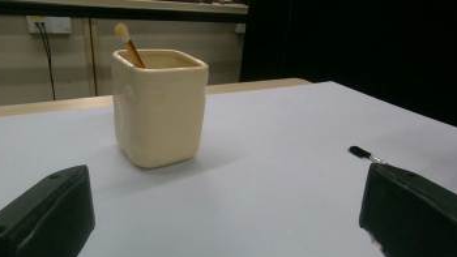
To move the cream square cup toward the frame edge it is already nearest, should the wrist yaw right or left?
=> right
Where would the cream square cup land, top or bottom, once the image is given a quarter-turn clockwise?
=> top
